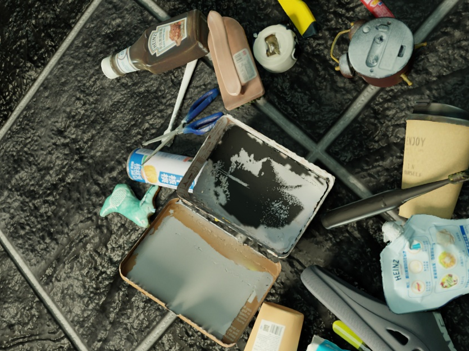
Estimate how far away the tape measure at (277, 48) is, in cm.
75.6
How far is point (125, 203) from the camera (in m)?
0.82
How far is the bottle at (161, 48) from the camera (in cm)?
83.1
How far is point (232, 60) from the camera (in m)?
0.73
